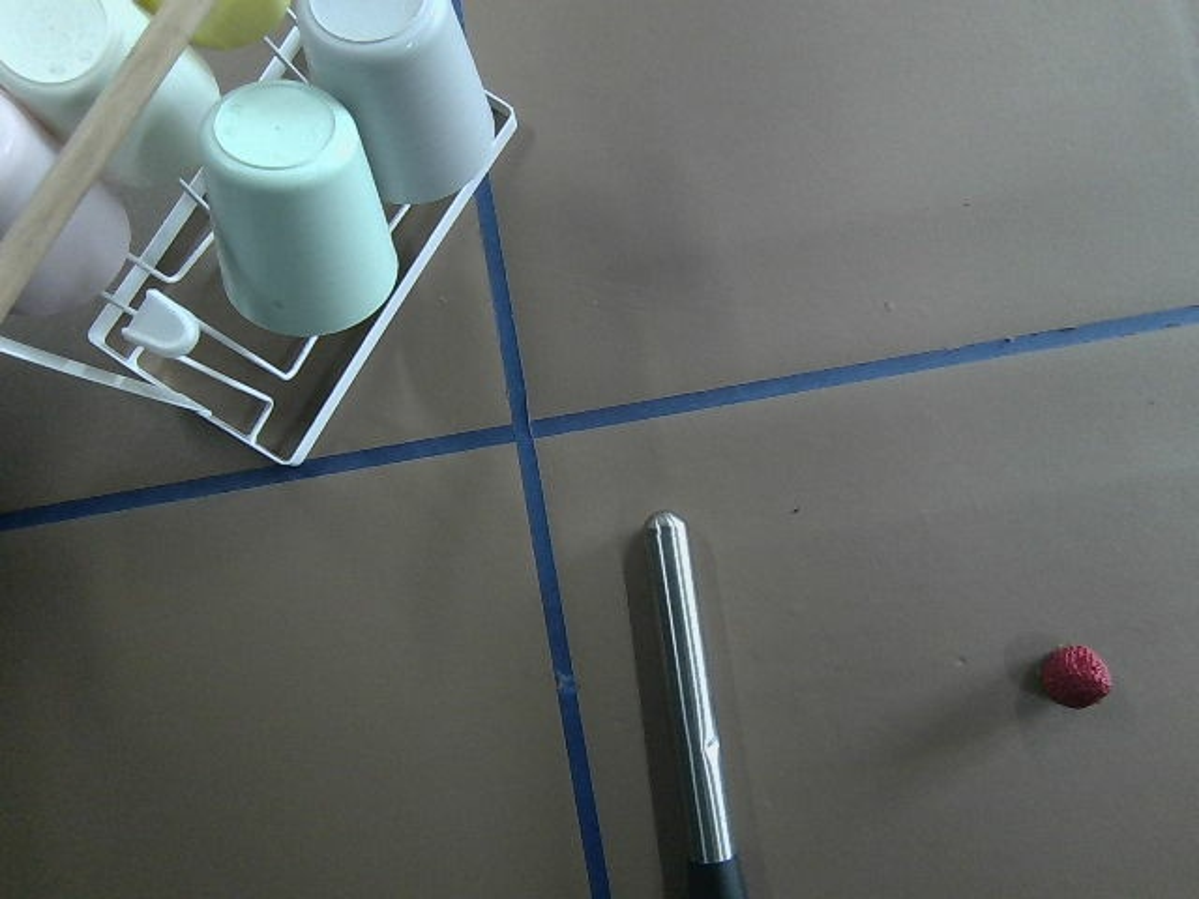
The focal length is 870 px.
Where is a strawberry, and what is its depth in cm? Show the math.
Pixel: (1076, 678)
Edges: (1076, 647), (1076, 707)
Span in pixels = 707 - 647 = 60 px
Actual span ≈ 2.9 cm
Distance from the camera = focal length · actual span / span in pixels = 870 · 2.9 / 60 = 42.0 cm
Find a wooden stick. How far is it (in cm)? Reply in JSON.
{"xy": [85, 141], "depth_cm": 31.4}
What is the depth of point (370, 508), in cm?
46.1
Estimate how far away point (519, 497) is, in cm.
46.1
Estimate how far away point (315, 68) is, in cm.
33.3
